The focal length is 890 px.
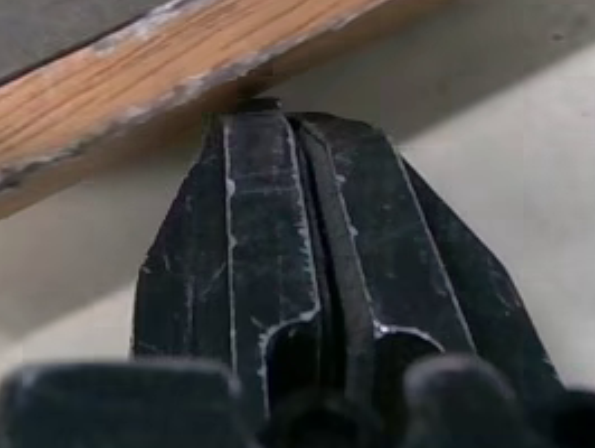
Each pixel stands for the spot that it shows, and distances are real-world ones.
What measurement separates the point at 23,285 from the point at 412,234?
0.047m

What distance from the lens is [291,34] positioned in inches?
3.95

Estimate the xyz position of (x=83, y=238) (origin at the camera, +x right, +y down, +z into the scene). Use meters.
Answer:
(-0.024, 0.002, 0.101)

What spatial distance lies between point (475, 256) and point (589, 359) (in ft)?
0.107

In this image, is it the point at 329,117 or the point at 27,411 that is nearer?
the point at 27,411

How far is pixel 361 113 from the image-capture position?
110 millimetres

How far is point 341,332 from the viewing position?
7.2cm

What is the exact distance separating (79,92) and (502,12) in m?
0.057

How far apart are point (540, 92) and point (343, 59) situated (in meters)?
0.028

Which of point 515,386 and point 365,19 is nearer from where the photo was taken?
point 515,386

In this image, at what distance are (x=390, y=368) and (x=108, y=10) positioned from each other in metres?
0.051

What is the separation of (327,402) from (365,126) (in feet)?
0.166

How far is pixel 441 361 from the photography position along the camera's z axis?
0.064 meters

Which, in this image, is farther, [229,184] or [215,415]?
[229,184]

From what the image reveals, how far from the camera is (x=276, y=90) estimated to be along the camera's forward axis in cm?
10.8

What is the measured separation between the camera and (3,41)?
0.305 feet

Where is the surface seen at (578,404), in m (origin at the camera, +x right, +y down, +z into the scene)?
(0.020, 0.013, 0.066)

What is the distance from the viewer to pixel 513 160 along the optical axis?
11.6 cm

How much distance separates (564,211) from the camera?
0.116 m

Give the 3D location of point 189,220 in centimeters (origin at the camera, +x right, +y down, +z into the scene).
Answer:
(-1.1, 0.0, 8.7)

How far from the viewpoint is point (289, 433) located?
0.206ft
